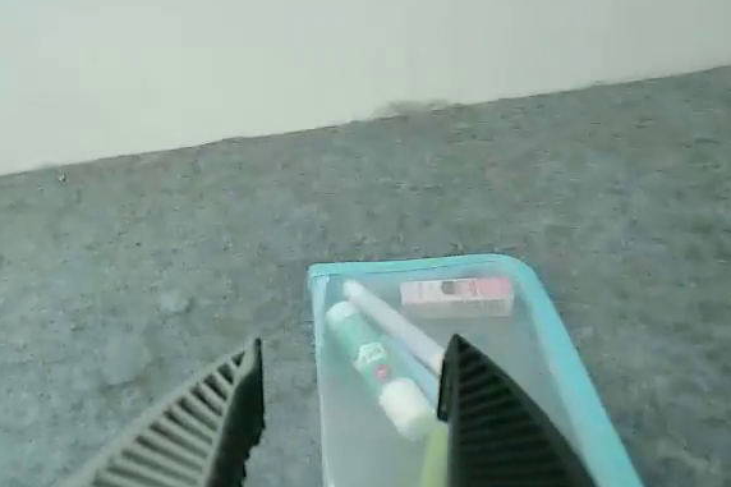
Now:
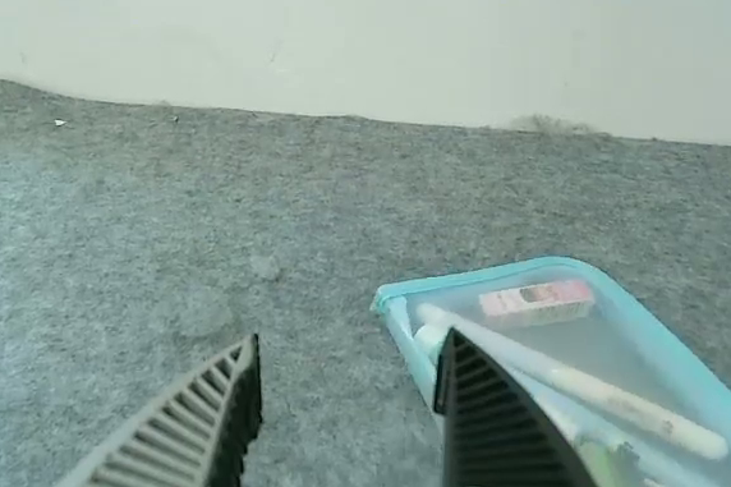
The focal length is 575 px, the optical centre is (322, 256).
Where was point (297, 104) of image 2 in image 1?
[178, 137]
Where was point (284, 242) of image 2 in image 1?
[189, 273]
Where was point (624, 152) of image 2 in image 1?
[477, 117]
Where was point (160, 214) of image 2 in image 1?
[65, 274]
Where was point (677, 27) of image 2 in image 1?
out of view
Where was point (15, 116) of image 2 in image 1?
out of view
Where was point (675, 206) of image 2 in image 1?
[528, 156]
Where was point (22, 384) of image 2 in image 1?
out of view
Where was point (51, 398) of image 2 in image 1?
out of view
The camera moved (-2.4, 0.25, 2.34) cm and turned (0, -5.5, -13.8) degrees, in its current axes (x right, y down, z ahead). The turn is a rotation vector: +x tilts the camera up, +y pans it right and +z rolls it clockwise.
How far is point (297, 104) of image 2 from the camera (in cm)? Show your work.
Match in image 1: (178, 137)
Lens distortion: small
Without the rotation = (178, 137) rotated by (0, 5.5, 13.8) degrees = (267, 115)
Shift in x = 267 - 297 = -30 px
Pixels from centre = 267 - 322 = -55 px
Depth = (focal length × move right - pixels from centre × move ahead) / shift = (575 × (-2.4) - (-55) × 2.34) / (-30) = (-1380 - (-128.7)) / (-30) = -1251.3 / (-30) = 41.7 cm
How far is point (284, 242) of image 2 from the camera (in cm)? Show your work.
Match in image 1: (189, 273)
Lens distortion: small
Without the rotation = (189, 273) rotated by (0, 5.5, 13.8) degrees = (245, 248)
Shift in x = 245 - 284 = -39 px
Pixels from centre = 245 - 322 = -77 px
Depth = (focal length × move right - pixels from centre × move ahead) / shift = (575 × (-2.4) - (-77) × 2.34) / (-39) = (-1380 - (-180.18)) / (-39) = -1199.82 / (-39) = 30.8 cm
